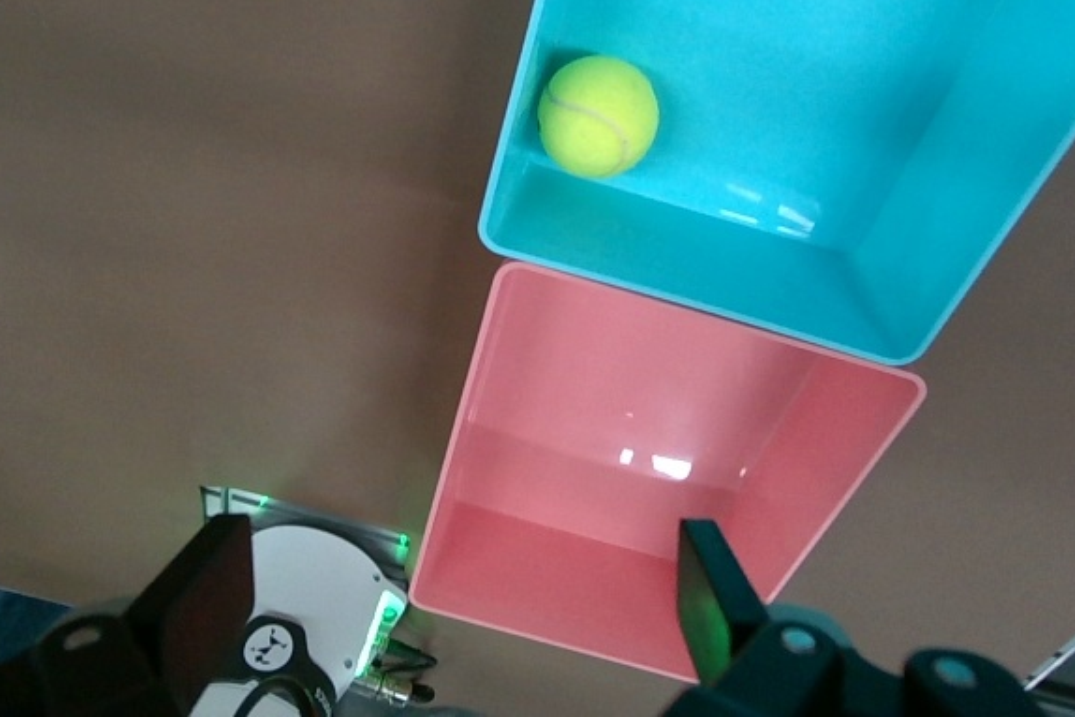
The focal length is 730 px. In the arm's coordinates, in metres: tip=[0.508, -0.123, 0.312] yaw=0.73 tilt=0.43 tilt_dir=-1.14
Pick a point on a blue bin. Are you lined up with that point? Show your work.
Blue bin: at (862, 10)
Spot straight below the gripper: (557, 142)
Offset right in the image ≈ 0.160 m
Offset up in the image ≈ 0.060 m
Image right, in the arm's axes = (cos(yaw), sin(yaw)) = (cos(0.73), sin(0.73)) = (0.745, 0.667)
Image up, in the arm's axes = (-sin(yaw), cos(yaw)) = (-0.667, 0.745)
Move = offset right × image right + offset up × image up = 0.160 × (0.745, 0.667) + 0.060 × (-0.667, 0.745) = (0.079, 0.151) m
New position = tip + move = (0.508, -0.123) + (0.079, 0.151) = (0.587, 0.028) m
Distance to move = √(0.079² + 0.151²) = 0.170 m
Lined up (within 0.02 m)? 0.170 ≥ 0.02, so no
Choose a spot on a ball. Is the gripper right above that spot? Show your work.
Ball: at (600, 113)
Spot straight below the gripper: (557, 142)
Offset right in the image ≈ 0.022 m
Offset up in the image ≈ 0.017 m
Image right, in the arm's axes = (cos(yaw), sin(yaw)) = (cos(0.73), sin(0.73)) = (0.745, 0.667)
Image up, in the arm's axes = (-sin(yaw), cos(yaw)) = (-0.667, 0.745)
Move = offset right × image right + offset up × image up = 0.022 × (0.745, 0.667) + 0.017 × (-0.667, 0.745) = (0.005, 0.027) m
New position = tip + move = (0.508, -0.123) + (0.005, 0.027) = (0.513, -0.096) m
Distance to move = √(0.005² + 0.027²) = 0.027 m
Lined up (within 0.02 m)? 0.027 ≥ 0.02, so no
